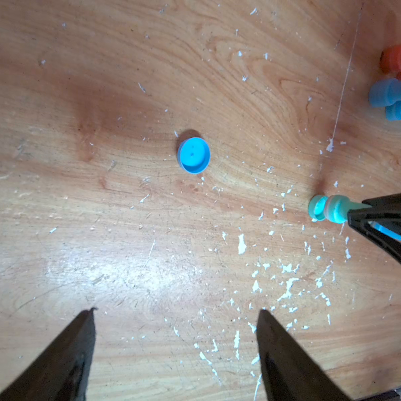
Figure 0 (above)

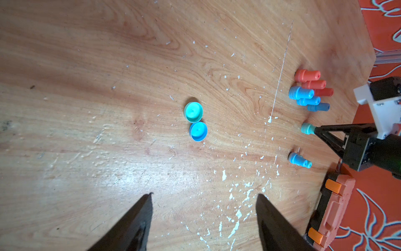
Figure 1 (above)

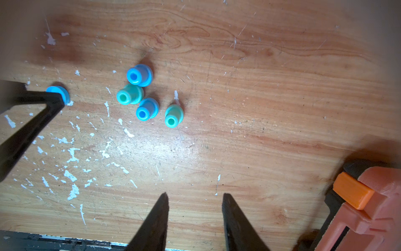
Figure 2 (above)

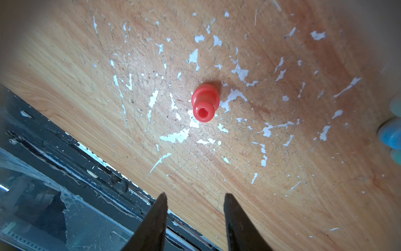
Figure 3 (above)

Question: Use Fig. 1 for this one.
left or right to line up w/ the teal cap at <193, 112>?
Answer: left

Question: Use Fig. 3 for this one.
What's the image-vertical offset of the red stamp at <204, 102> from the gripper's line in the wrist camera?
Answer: 5.2 cm up

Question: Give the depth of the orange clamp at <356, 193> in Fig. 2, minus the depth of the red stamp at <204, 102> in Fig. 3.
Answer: 9.3 cm

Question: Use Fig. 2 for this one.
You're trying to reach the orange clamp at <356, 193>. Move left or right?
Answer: right

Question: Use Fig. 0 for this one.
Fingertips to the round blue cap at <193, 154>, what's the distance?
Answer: 11.8 cm

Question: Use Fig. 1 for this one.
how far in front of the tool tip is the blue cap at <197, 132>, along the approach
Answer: 11.2 cm

